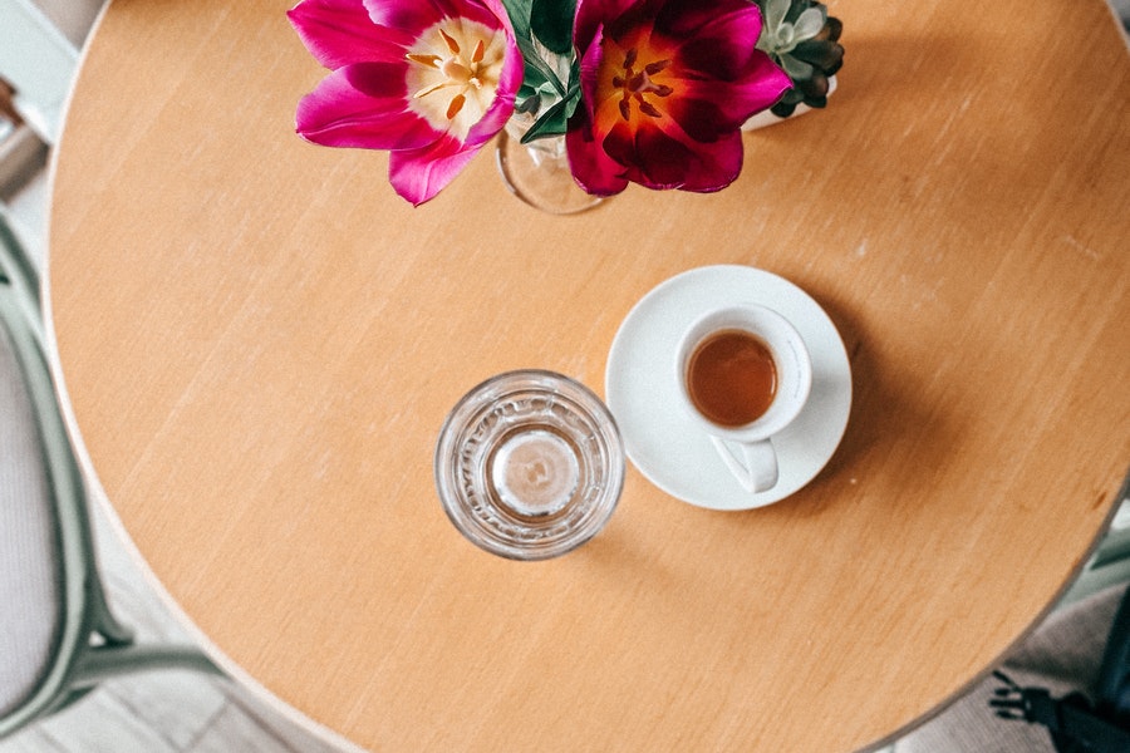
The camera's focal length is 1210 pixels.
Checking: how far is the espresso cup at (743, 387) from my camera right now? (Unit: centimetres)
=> From the viewpoint of this photo, the espresso cup at (743, 387) is 56.0 cm away.
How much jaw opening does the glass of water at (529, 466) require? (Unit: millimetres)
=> Edge to edge, the glass of water at (529, 466) spans 90 mm.
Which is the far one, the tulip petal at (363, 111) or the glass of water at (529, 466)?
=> Depth comparison of the tulip petal at (363, 111) and the glass of water at (529, 466): the farther is the glass of water.
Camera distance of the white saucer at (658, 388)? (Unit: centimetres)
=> The range from the camera to the white saucer at (658, 388) is 55.4 cm.
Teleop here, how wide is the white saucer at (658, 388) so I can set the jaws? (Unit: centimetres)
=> The true width of the white saucer at (658, 388) is 11.2 cm.
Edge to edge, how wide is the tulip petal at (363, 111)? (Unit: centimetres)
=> Measured across, the tulip petal at (363, 111) comes to 3.0 cm.
